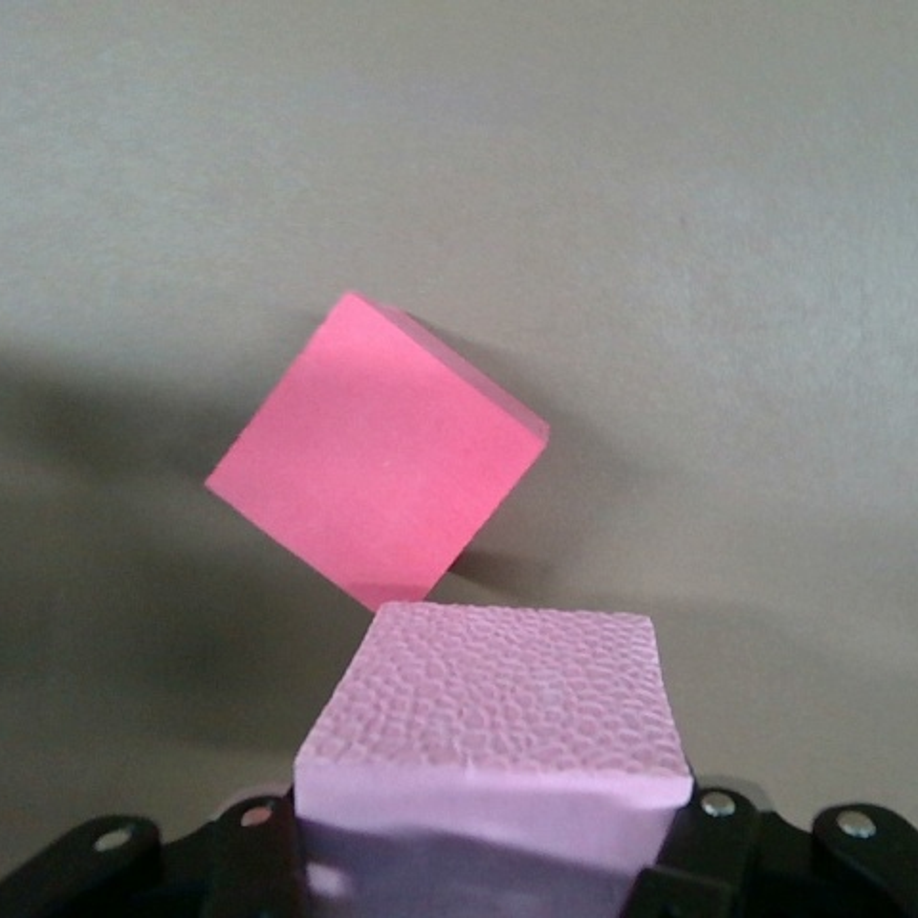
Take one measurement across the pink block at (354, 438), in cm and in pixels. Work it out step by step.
Real span: about 5.8 cm
Edges: (280, 380), (475, 532)
Span in pixels = sqrt((475 - 280)^2 + (532 - 380)^2) = 247 px
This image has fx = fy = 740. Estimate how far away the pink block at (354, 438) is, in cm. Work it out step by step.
Distance = focal length * real span / span in pixels = 740 * 5.8 / 247 = 17.4 cm
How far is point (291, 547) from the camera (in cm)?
18.0
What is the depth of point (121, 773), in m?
0.25
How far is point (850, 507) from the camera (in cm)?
23.8
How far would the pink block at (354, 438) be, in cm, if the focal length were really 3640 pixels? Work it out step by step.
Distance = focal length * real span / span in pixels = 3640 * 5.8 / 247 = 85.5 cm
